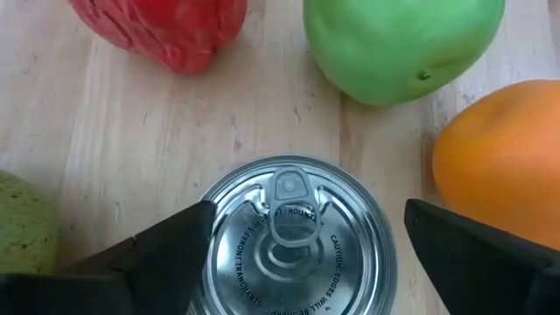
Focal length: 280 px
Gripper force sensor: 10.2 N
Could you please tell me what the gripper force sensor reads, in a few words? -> It reads 10.2 N.
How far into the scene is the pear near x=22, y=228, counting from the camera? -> 3.7 inches.
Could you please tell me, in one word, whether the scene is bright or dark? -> Bright
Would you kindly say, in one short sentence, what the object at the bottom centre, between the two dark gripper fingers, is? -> It is a silver metal can with a pull tab on its lid.
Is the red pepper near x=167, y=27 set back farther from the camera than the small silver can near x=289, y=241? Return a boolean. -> False
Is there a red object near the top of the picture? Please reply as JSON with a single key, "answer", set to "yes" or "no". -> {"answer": "yes"}
